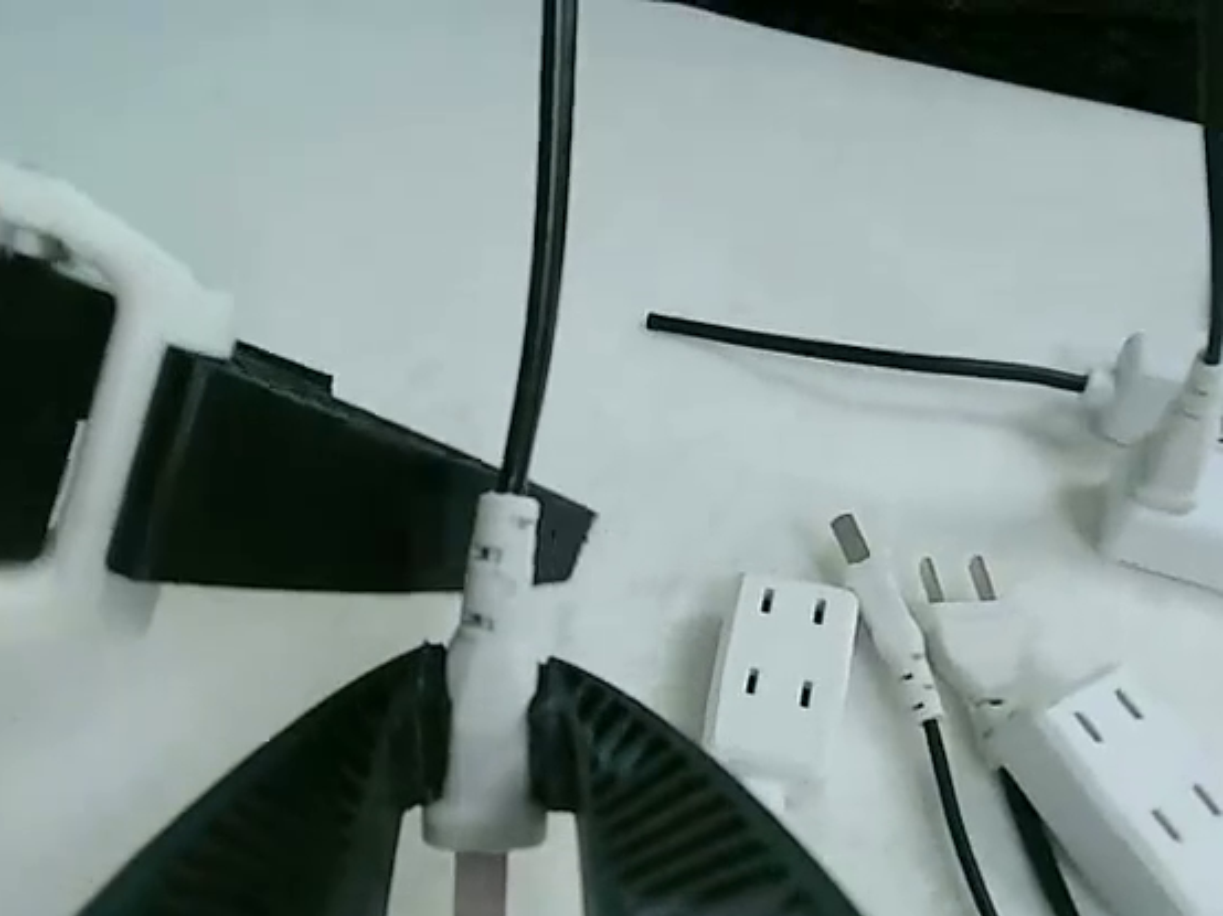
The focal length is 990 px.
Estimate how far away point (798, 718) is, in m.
0.218
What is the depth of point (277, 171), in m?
0.394
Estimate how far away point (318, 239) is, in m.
0.365
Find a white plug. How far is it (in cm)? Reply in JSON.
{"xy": [789, 630], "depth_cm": 23.1}
